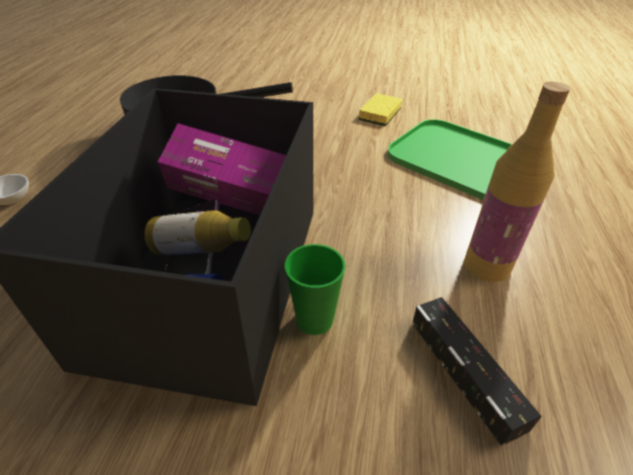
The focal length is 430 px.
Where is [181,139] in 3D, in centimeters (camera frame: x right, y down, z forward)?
(-19.9, -14.5, 63.8)

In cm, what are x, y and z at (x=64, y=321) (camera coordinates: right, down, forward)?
(-27.7, 9.2, 47.6)

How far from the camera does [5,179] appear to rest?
2.770ft

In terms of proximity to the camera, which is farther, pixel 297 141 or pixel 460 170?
pixel 460 170

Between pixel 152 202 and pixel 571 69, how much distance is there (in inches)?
51.73

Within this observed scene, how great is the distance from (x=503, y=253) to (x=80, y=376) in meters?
0.61

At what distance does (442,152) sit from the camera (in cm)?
96.6

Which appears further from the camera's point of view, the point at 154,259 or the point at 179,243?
the point at 154,259

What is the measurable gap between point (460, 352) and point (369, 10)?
167.9 centimetres

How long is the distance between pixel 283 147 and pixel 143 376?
40.2 cm

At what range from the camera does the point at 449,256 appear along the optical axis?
0.73 meters

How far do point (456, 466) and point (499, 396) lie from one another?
9.3 cm

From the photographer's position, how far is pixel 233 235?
1.807 feet

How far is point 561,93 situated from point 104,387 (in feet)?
2.16

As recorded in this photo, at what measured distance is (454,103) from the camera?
116.0 cm

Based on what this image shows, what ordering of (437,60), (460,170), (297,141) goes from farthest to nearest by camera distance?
(437,60)
(460,170)
(297,141)

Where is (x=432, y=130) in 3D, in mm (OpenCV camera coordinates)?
(280, -259, 1044)

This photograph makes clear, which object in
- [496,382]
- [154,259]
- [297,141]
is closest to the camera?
[496,382]

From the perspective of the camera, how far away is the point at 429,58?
55.21 inches

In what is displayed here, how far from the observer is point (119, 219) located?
634mm

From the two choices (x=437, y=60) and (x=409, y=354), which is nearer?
(x=409, y=354)

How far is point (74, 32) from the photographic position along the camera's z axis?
157.9cm

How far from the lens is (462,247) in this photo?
742 millimetres
